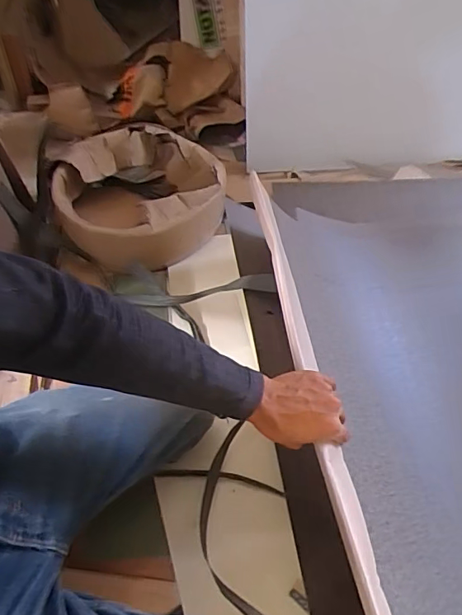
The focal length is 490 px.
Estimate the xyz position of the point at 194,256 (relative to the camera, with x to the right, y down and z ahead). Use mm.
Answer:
(-73, -100, 977)

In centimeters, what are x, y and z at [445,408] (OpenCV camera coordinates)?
(34.6, 16.3, 80.0)

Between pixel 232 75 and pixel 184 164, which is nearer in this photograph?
pixel 184 164

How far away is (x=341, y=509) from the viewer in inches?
20.80

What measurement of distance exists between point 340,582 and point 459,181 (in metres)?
0.874

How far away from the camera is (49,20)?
54.36 inches

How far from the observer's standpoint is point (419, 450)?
29.54 inches

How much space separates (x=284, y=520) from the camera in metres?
0.716

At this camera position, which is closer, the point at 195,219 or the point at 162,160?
the point at 195,219

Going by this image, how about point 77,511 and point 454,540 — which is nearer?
point 77,511

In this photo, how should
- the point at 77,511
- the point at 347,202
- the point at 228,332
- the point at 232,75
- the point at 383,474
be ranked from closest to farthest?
1. the point at 77,511
2. the point at 383,474
3. the point at 228,332
4. the point at 347,202
5. the point at 232,75

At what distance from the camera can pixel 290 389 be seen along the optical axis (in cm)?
56.6

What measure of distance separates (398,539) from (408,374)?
0.283 meters

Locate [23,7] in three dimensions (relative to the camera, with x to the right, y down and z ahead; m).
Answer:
(-0.551, -0.799, 1.314)

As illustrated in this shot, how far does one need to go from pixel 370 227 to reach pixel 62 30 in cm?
105.0

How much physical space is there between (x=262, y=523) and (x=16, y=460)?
36.5 centimetres

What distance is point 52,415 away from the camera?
587mm

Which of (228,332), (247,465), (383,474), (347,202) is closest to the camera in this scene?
(383,474)

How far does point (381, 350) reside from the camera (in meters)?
0.831

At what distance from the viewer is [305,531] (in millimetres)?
635

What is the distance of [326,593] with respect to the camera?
612mm

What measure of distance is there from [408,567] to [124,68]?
125.6 cm

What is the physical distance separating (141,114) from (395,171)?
630 millimetres
